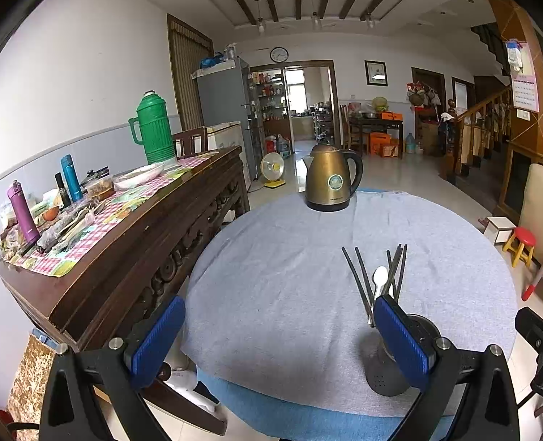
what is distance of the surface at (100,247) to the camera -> 296 millimetres
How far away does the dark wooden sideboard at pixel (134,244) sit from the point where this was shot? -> 379 millimetres
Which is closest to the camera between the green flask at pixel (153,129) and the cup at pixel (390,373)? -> the cup
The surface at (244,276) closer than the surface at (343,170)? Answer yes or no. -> yes
